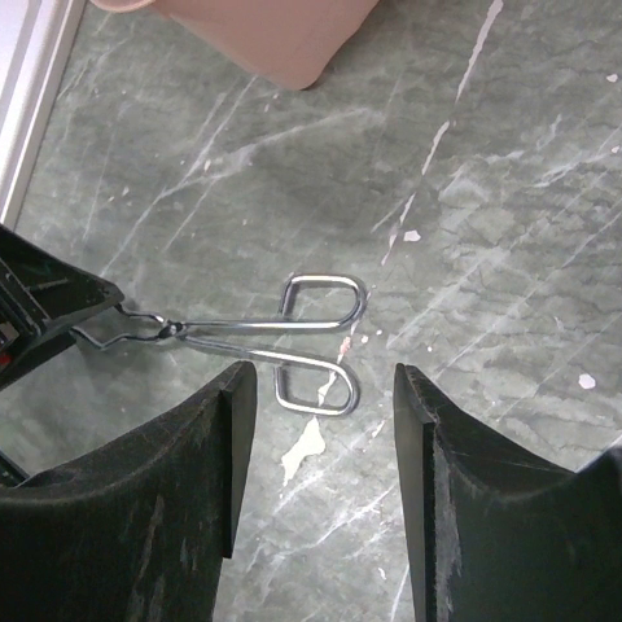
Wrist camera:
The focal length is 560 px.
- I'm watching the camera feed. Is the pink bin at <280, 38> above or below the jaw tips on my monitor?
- above
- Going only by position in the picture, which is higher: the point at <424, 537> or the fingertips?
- the fingertips
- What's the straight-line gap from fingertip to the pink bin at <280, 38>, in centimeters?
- 19.5 cm
